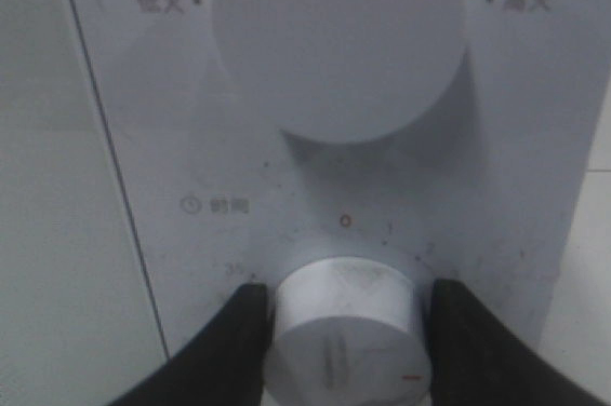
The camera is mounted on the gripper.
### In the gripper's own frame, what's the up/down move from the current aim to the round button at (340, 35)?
up by 0.064 metres

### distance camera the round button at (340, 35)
approximately 0.075 metres

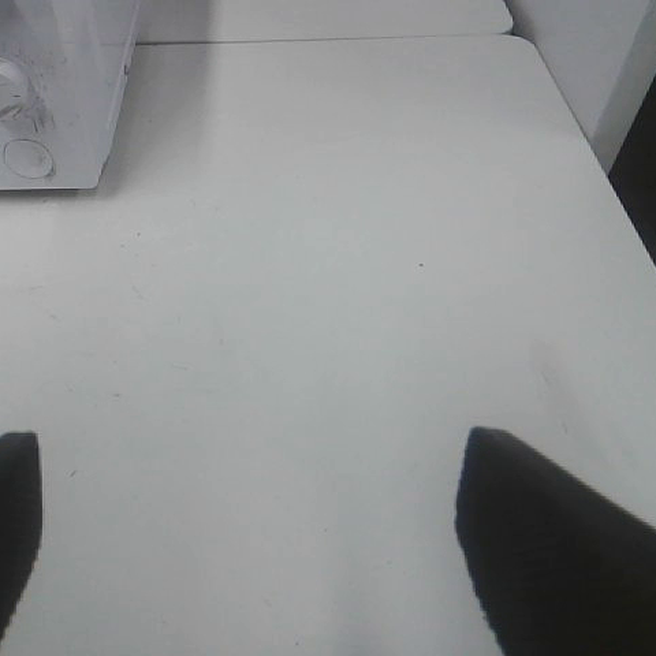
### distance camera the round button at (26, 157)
approximately 0.501 metres

